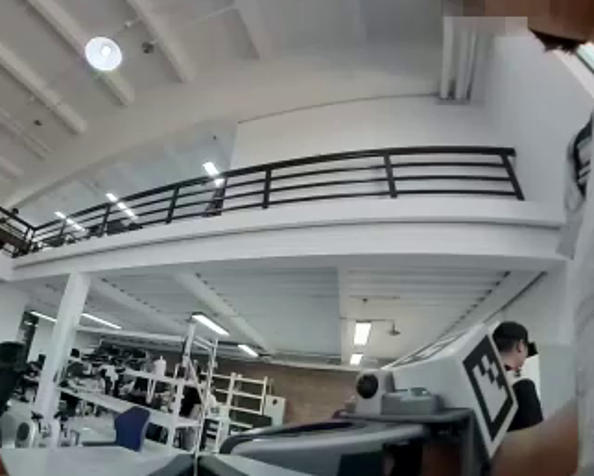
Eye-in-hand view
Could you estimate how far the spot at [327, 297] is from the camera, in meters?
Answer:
The camera is 4.072 meters from the spot at [327, 297].
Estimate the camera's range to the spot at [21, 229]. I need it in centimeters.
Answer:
Around 402.6 centimeters.
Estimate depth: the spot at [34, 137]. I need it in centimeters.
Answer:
Approximately 438.4 centimeters.
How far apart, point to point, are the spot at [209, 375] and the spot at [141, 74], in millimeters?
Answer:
Just about 5182 millimeters.
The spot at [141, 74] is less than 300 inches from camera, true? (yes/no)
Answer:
Yes.
